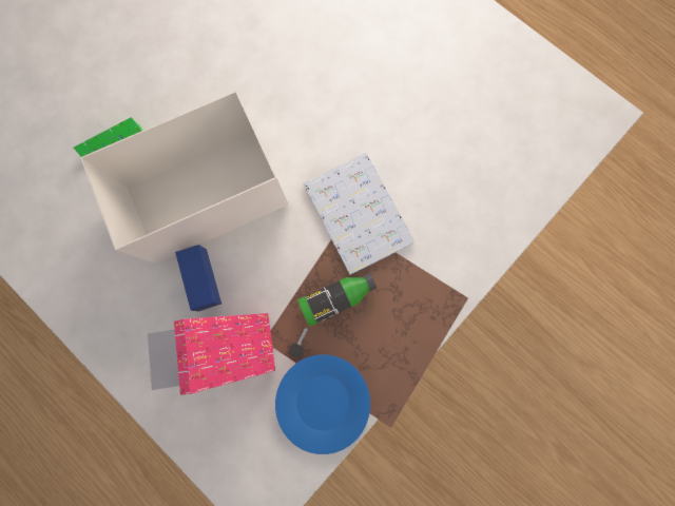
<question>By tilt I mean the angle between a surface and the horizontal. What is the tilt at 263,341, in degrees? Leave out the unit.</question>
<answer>63</answer>
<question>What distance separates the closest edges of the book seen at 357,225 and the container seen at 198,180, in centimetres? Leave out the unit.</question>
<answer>4.3</answer>
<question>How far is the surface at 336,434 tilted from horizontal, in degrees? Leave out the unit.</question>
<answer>20</answer>
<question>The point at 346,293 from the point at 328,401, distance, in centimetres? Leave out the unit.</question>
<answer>19.7</answer>
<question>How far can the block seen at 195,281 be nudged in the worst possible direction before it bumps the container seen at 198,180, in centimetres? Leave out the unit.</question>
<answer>0.8</answer>
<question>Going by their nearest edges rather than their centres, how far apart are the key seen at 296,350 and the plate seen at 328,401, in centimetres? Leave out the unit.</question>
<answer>1.3</answer>
